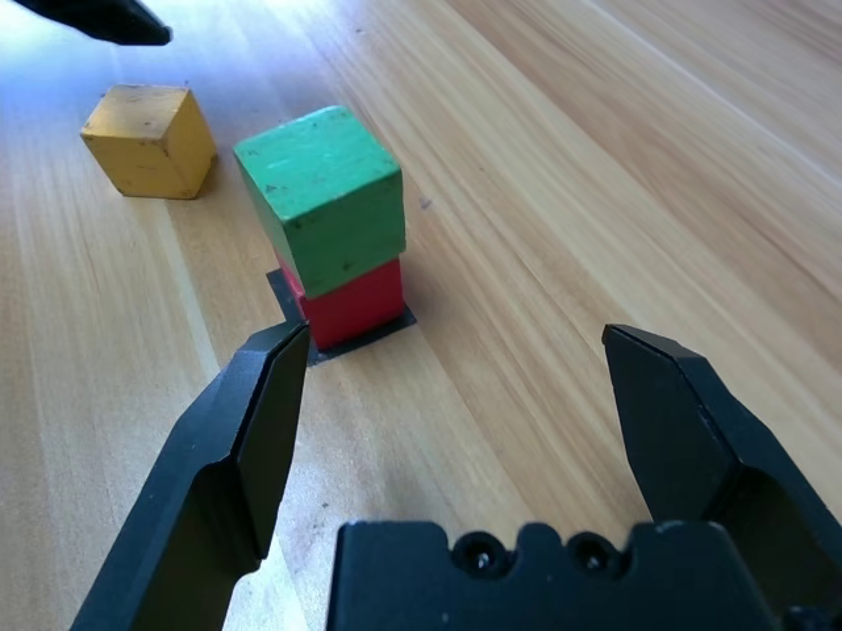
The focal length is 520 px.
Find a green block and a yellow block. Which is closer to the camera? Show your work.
Green block: pixel (325, 184), depth ~ 15.2 cm
Yellow block: pixel (148, 134), depth ~ 23.1 cm
Comparison: 15.2 < 23.1
Closer to the camera: green block
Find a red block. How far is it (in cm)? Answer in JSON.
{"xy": [370, 301], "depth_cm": 20.1}
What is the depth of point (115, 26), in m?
0.181
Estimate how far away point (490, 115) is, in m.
0.293
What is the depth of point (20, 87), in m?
0.317
